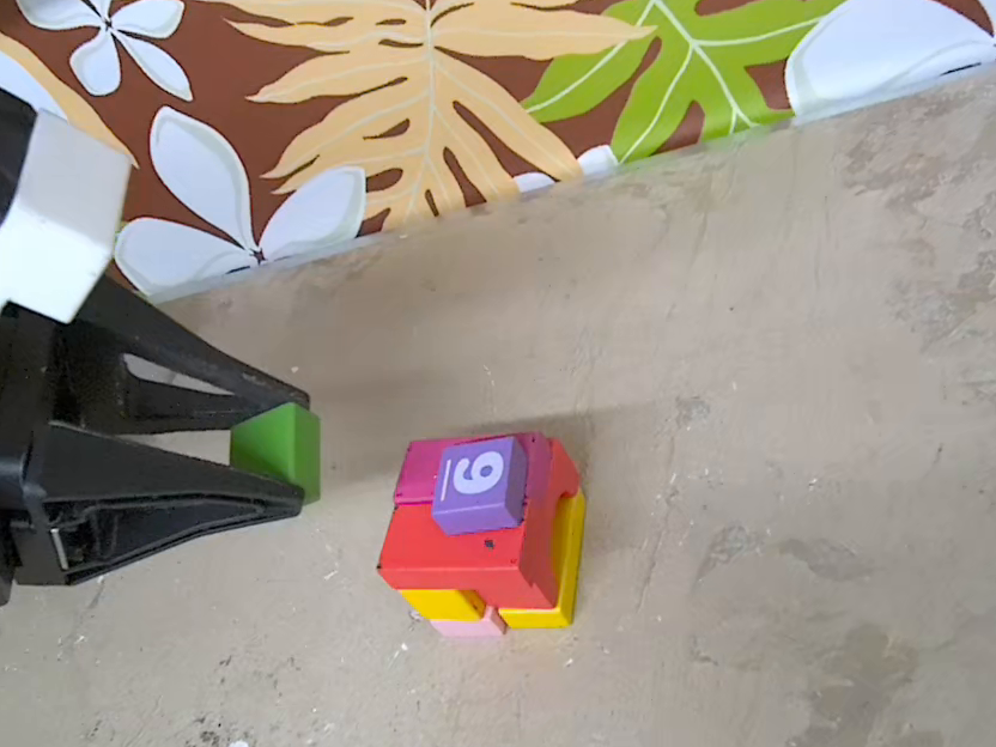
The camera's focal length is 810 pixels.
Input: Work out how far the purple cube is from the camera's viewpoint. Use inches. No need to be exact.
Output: About 12 inches
